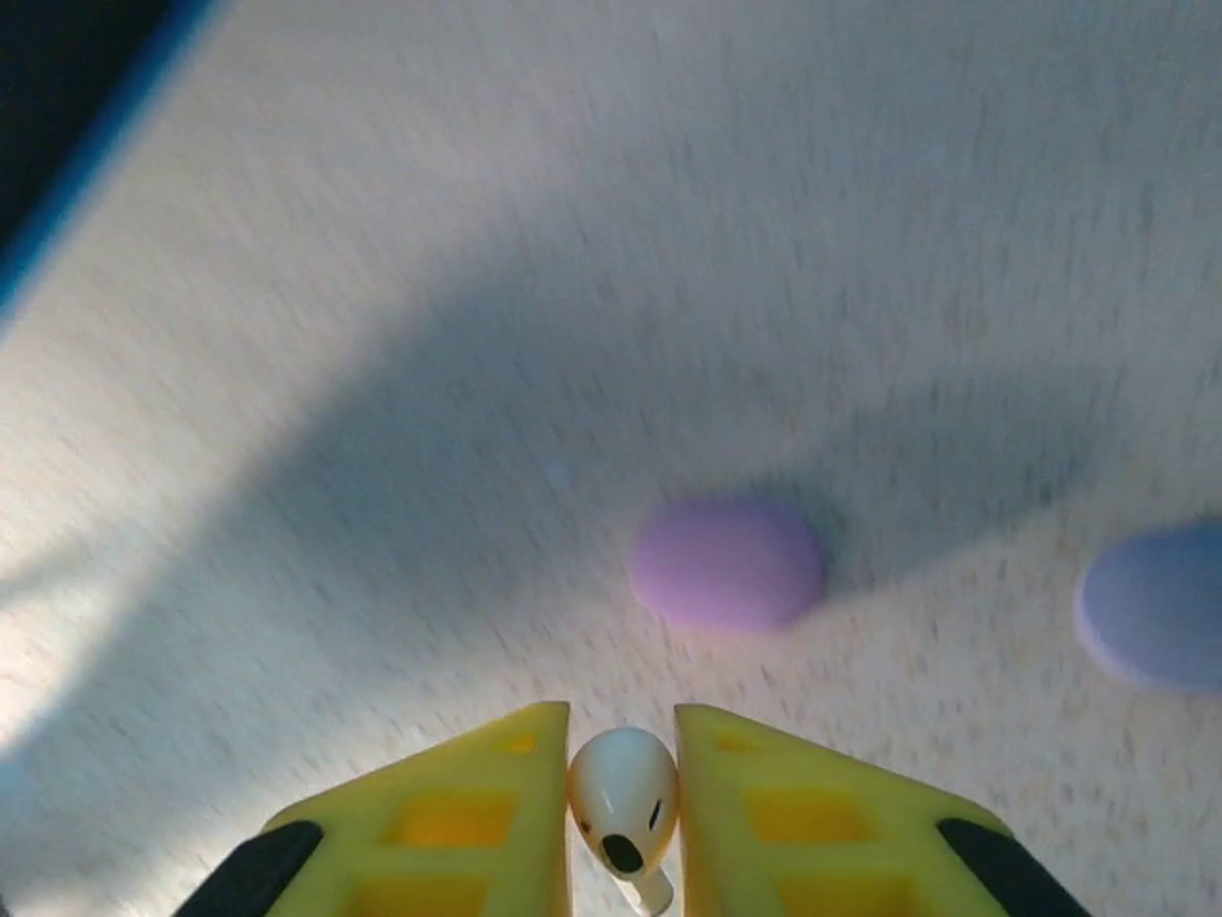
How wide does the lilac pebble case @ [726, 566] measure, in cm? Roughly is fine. From the image, the width of the lilac pebble case @ [726, 566] is estimated at 4 cm.
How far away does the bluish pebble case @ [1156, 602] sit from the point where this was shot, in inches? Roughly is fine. From where the picture was taken, the bluish pebble case @ [1156, 602] is about 7 in away.
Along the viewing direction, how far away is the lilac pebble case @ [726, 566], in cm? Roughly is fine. Seen from the camera, the lilac pebble case @ [726, 566] lies at a depth of 22 cm.
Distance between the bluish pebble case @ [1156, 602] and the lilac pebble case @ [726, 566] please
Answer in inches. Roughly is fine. The actual distance between the bluish pebble case @ [1156, 602] and the lilac pebble case @ [726, 566] is close to 4 in.
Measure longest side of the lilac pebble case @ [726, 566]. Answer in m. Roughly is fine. Judging from the image, the lilac pebble case @ [726, 566] is about 0.06 m long.
